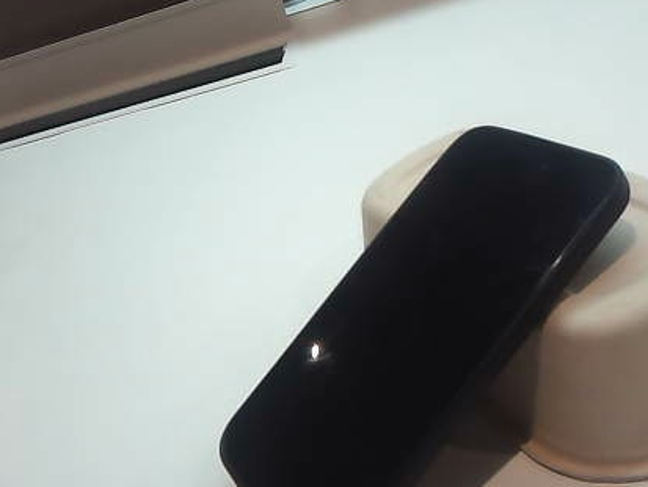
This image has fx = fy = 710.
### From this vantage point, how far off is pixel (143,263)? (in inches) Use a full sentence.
From the lens, pixel (143,263) is about 17.1in away.

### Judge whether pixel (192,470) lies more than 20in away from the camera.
no

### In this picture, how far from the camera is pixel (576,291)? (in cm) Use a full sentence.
The z-distance from the camera to pixel (576,291) is 22.6cm.

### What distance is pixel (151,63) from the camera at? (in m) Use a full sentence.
Pixel (151,63) has a depth from the camera of 0.756m.

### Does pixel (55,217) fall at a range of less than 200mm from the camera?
no

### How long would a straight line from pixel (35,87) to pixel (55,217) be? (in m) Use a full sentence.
The distance of pixel (35,87) from pixel (55,217) is about 0.312m.

